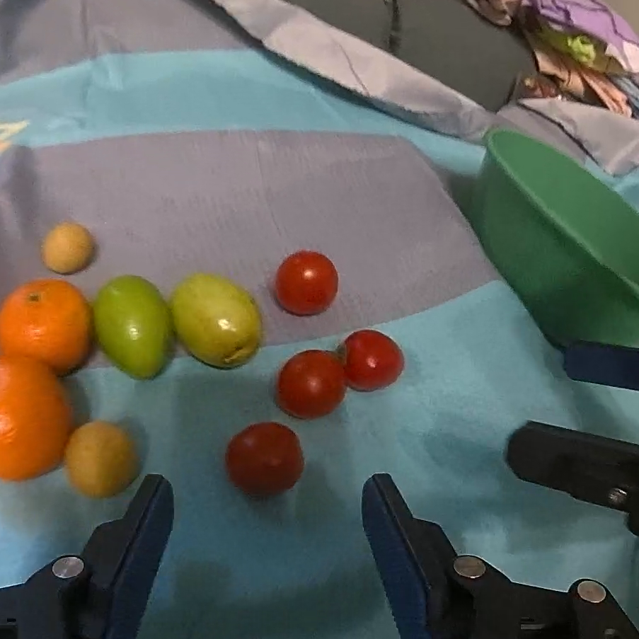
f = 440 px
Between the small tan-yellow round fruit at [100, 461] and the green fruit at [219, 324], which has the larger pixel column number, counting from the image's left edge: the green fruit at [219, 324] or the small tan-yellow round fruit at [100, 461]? The green fruit
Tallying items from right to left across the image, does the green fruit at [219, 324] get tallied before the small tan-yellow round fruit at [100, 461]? Yes
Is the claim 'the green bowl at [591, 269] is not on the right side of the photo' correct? No
